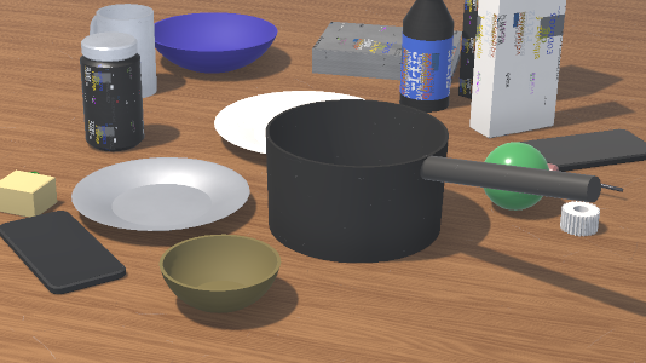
Query: Guess how far the block seen at 24,194 is from the lens. Round it.
Result: 1.2 m
Query: Estimate the distance that separates the block seen at 24,194 and the gear seen at 580,218. Round it.
Result: 0.5 m
Query: Not the pixel distance, the real one: how far is the phone seen at 593,149 from the bowl seen at 213,38? Round it.
Result: 0.6 m
Query: Give me the depth of the bowl seen at 213,38. Round it.
Result: 1.7 m
Query: From the camera, how far is the spot at 182,213? Round it.
Result: 1.2 m
Query: Please report the distance between the lens and the spot at 269,224. Round it.
Result: 1.2 m
Query: In this photo, does the gear seen at 580,218 lie less than 2.8 m from the point the shot was taken from? Yes or no?
Result: yes
